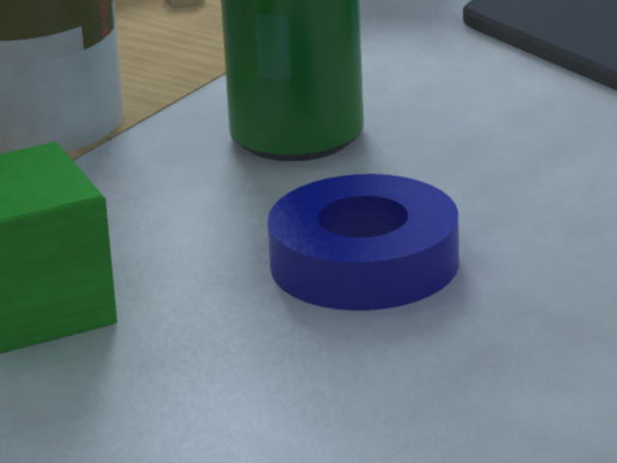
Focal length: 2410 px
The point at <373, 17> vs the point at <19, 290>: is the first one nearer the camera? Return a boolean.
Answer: False
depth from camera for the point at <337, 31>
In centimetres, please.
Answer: Approx. 90.9 centimetres
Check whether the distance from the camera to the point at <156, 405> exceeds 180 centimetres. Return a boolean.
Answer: False
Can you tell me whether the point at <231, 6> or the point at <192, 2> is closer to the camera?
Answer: The point at <231, 6>
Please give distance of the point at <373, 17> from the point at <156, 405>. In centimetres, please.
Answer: Approx. 32.4 centimetres
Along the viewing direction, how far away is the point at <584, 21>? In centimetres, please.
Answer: Approx. 101.9 centimetres
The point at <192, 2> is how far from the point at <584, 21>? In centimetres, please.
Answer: Approx. 17.7 centimetres
